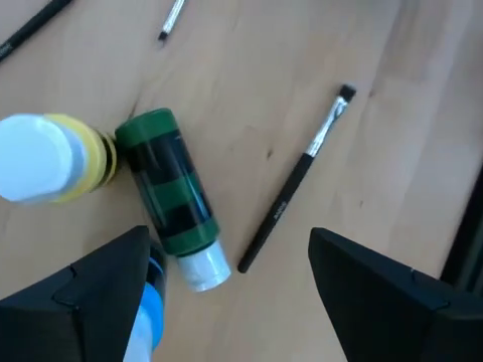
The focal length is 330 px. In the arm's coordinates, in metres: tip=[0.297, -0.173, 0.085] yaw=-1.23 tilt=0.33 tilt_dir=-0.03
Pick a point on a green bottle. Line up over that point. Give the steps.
Green bottle: at (172, 191)
Where the gripper would land: (203, 215)
Offset right in the image ≈ -0.016 m
Offset up in the image ≈ 0.012 m
Image right, in the arm's axes = (cos(yaw), sin(yaw)) = (cos(-1.23), sin(-1.23)) = (0.334, -0.942)
Image up, in the arm's axes = (-sin(yaw), cos(yaw)) = (0.942, 0.334)
Move = offset right × image right + offset up × image up = -0.016 × (0.334, -0.942) + 0.012 × (0.942, 0.334) = (0.006, 0.019) m
New position = tip + move = (0.297, -0.173) + (0.006, 0.019) = (0.303, -0.154) m
Distance to move = √(0.006² + 0.019²) = 0.01992 m
Already lined up (within 0.02 m)? 0.01992 < 0.02, so yes
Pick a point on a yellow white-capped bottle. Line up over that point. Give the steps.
Yellow white-capped bottle: at (39, 162)
Where the gripper would land: (203, 215)
Offset right in the image ≈ -0.058 m
Offset up in the image ≈ 0.026 m
Image right, in the arm's axes = (cos(yaw), sin(yaw)) = (cos(-1.23), sin(-1.23)) = (0.334, -0.942)
Image up, in the arm's axes = (-sin(yaw), cos(yaw)) = (0.942, 0.334)
Move = offset right × image right + offset up × image up = -0.058 × (0.334, -0.942) + 0.026 × (0.942, 0.334) = (0.005, 0.063) m
New position = tip + move = (0.297, -0.173) + (0.005, 0.063) = (0.302, -0.110) m
Distance to move = √(0.005² + 0.063²) = 0.063 m
Already lined up (within 0.02 m)? 0.063 ≥ 0.02, so no
